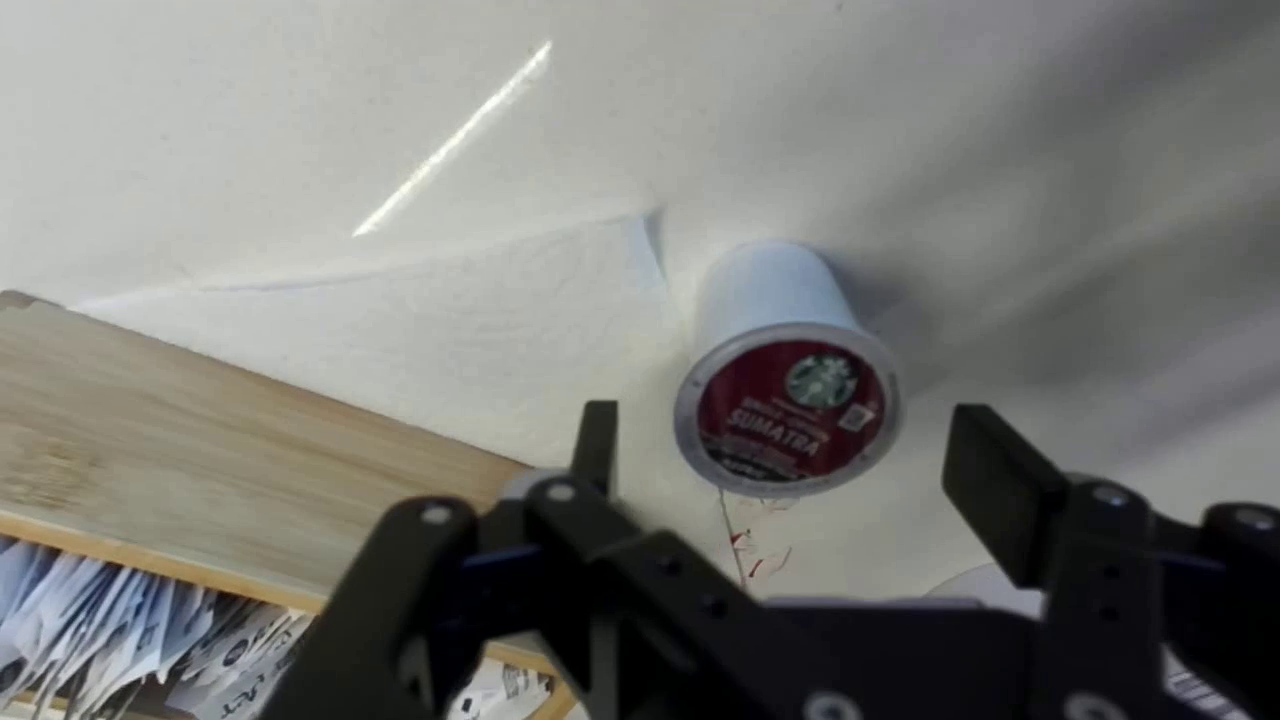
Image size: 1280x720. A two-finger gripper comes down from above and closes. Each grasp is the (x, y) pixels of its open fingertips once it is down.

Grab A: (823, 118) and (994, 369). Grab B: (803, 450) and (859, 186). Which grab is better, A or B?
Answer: B

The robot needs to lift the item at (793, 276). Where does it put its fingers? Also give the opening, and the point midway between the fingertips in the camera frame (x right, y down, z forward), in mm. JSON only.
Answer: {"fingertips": [[629, 365], [921, 304]], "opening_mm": 71, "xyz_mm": [30, -6, 177]}

